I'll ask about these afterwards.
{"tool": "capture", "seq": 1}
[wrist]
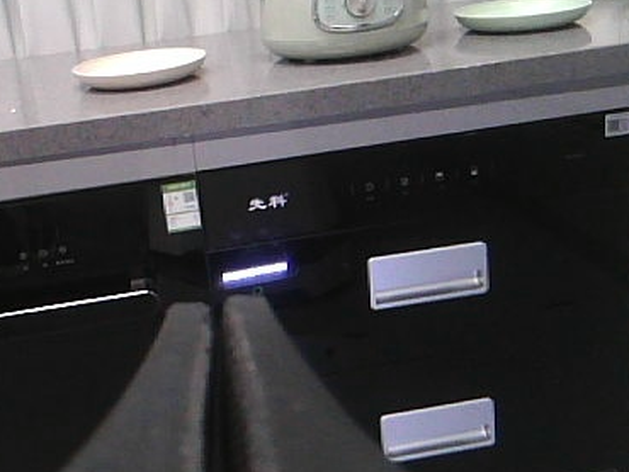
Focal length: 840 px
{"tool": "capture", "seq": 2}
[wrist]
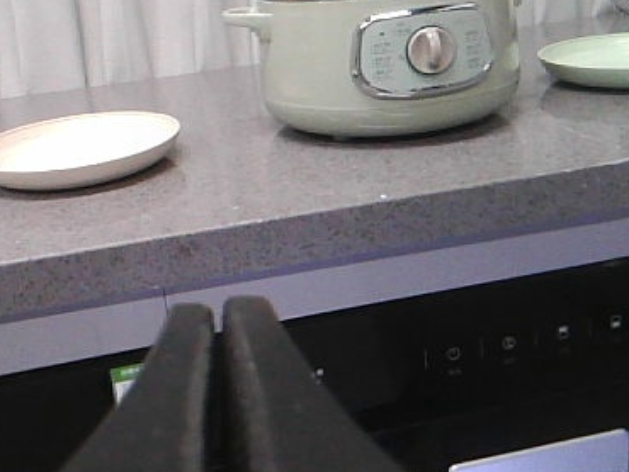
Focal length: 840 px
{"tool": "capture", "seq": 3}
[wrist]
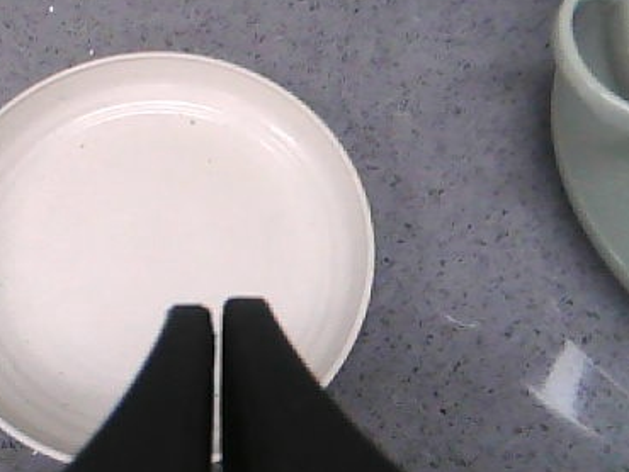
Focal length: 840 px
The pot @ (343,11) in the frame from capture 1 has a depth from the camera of 119.5 cm.
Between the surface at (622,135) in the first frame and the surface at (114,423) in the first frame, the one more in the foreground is the surface at (114,423) in the first frame.
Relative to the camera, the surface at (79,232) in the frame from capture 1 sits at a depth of 107.7 cm.
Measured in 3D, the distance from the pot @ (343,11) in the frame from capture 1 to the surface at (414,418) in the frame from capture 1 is 57.5 cm.
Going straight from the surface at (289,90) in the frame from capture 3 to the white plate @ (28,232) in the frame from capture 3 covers 15.1 cm.
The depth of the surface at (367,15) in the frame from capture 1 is 120.0 cm.
